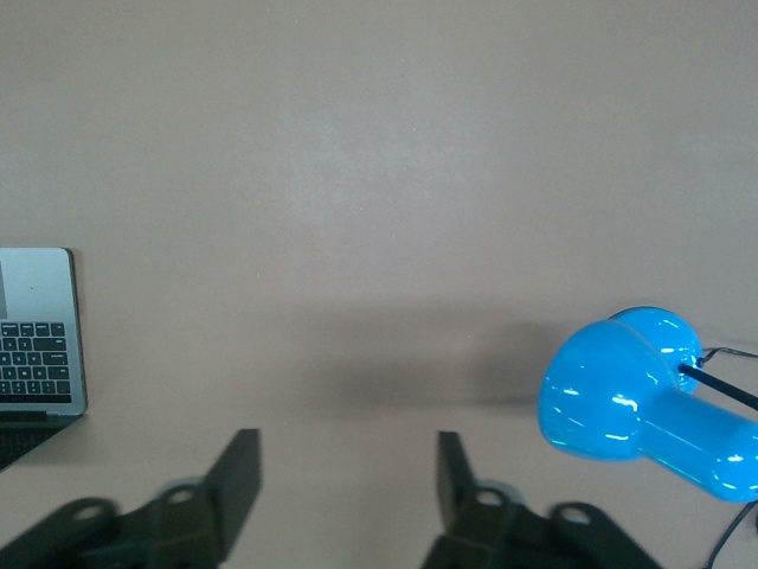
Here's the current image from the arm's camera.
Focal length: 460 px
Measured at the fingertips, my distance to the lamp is 9.4 inches.
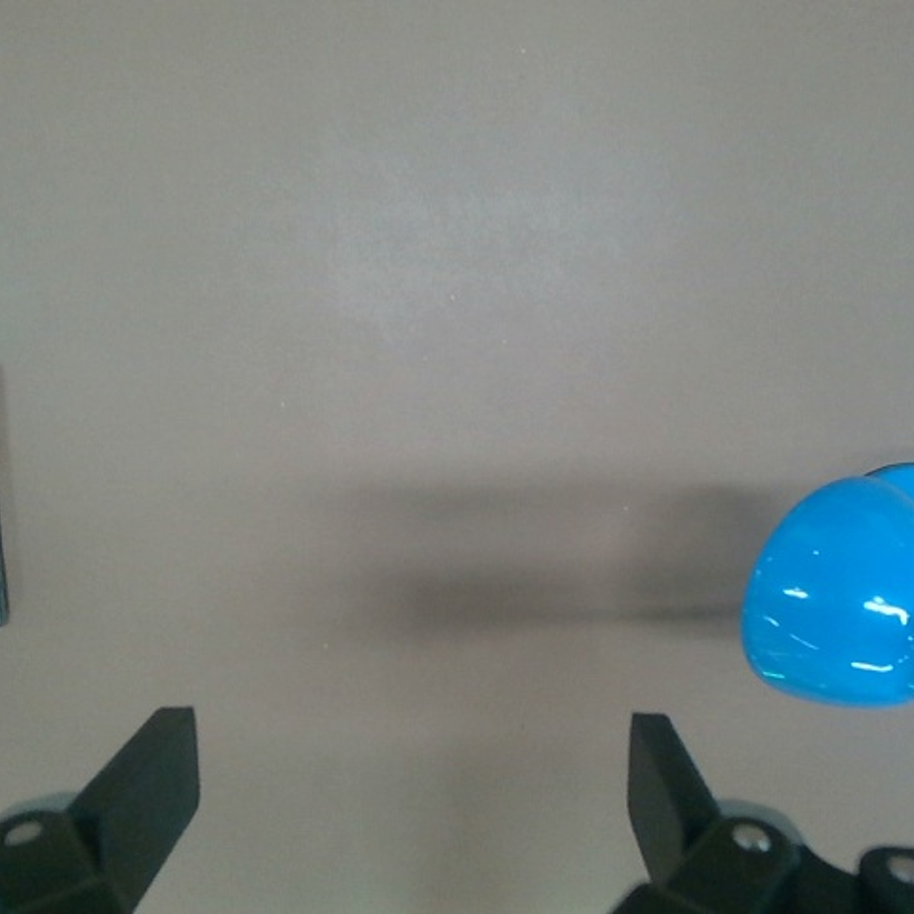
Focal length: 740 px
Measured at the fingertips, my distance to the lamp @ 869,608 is 9.3 inches.
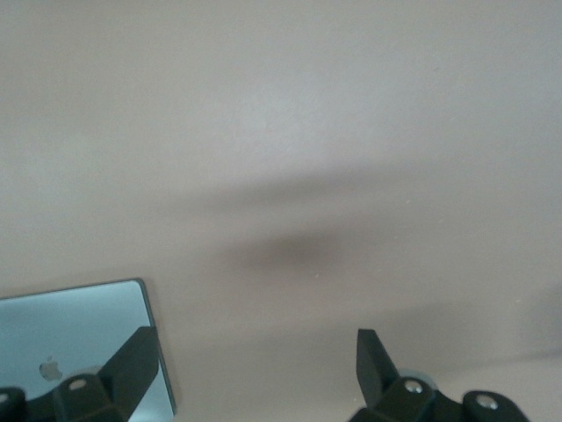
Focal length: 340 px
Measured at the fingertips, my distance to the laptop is 16.7 inches.
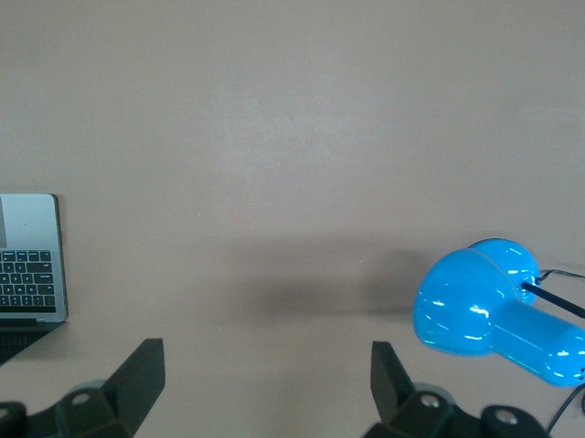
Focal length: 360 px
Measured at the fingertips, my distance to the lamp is 9.5 inches.
